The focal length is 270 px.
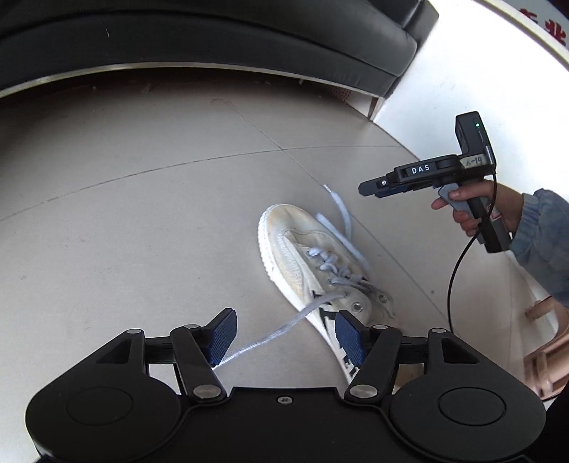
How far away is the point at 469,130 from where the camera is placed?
250mm

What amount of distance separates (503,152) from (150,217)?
101.5cm

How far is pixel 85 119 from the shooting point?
34.2 centimetres

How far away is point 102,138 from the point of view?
334 millimetres

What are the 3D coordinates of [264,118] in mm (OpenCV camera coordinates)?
(-60, -310, 572)

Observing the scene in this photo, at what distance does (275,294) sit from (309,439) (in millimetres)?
247

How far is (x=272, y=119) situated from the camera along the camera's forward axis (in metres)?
0.586

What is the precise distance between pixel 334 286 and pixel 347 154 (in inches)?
18.37

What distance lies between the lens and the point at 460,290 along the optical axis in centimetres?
43.3

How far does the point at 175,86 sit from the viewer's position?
1.755ft

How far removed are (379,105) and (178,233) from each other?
3.184 ft

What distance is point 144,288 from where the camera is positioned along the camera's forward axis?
0.234 metres

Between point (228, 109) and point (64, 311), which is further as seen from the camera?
point (228, 109)

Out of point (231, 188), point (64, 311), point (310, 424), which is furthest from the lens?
point (231, 188)

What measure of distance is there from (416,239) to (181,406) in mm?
516

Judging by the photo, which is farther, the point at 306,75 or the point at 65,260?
the point at 306,75

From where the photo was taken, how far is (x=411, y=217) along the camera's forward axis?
1.757 feet

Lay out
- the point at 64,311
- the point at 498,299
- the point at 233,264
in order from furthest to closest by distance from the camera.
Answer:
the point at 498,299 > the point at 233,264 > the point at 64,311

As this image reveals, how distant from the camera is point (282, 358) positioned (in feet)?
0.798

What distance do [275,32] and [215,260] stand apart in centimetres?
48.8

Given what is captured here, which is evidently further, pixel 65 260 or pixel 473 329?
pixel 473 329

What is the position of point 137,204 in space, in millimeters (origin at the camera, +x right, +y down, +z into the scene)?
(-189, -57, 291)

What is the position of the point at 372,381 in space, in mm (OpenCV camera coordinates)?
(23, 36, 65)
